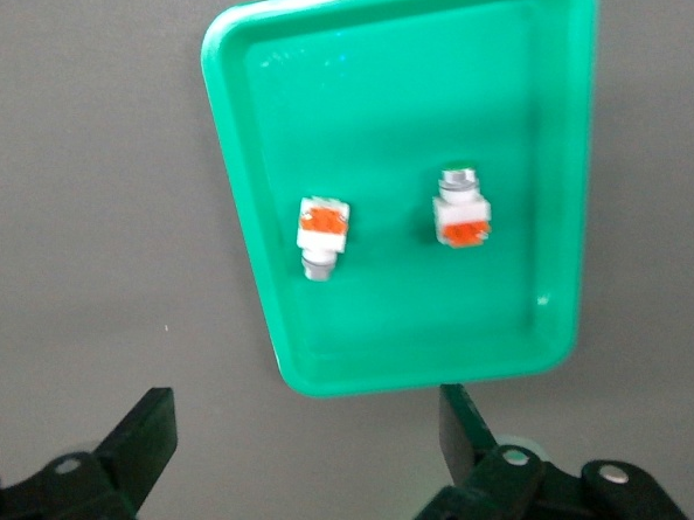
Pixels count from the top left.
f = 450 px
Operator: remaining TCP advance to the green tray located at <348, 90>? In millimetres, please.
Robot: Roughly 192 millimeters.
Operator: Please tell me if, in the camera image, the end effector must shift up or down to be aimed at the green tray located at <348, 90>.
Robot: Camera frame says up.
Operator: On which side, left or right, of the fingers is the green tray located at <348, 90>?
Robot: Pretty sure it's right.
